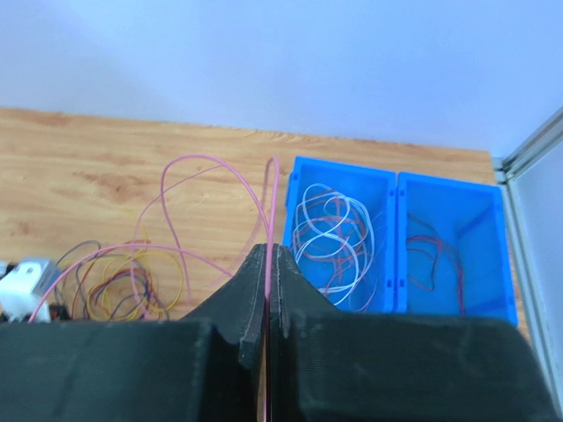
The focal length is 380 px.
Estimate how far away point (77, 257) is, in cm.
60.1
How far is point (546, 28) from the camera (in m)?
0.485
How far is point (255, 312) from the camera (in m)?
0.084
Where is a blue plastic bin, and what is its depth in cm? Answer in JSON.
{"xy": [457, 206], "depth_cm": 60.2}
